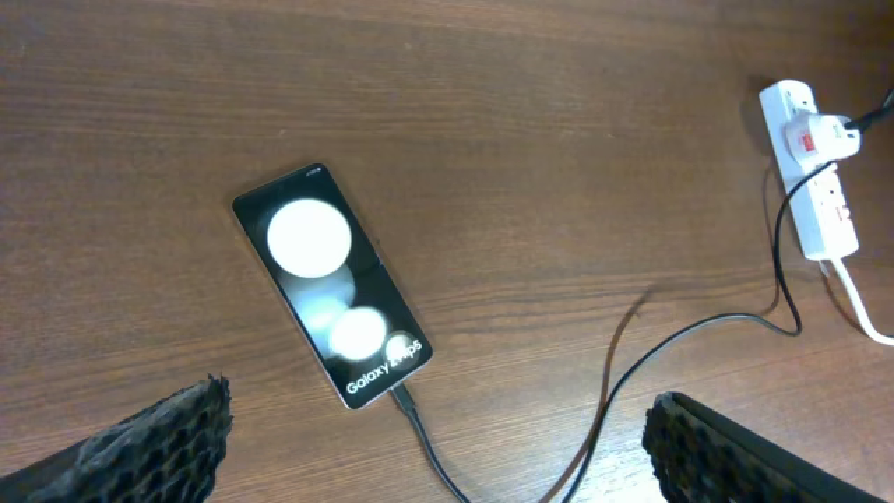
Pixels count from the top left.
Prompt: gripper aperture needed for the phone @ [365, 336]? Roughly is fine. Tell me briefly.
Response: The real width of the phone @ [365, 336] is roughly 0.07m.

Prompt: Tell me the distance from the camera to the phone @ [365, 336]. Roughly is fine. Tell me briefly.
Response: The z-distance from the camera to the phone @ [365, 336] is 0.31m.

Prompt: Measure longest side of the phone @ [365, 336]. Roughly is fine. Tell me briefly.
Response: At its longest, the phone @ [365, 336] measures roughly 0.16m.

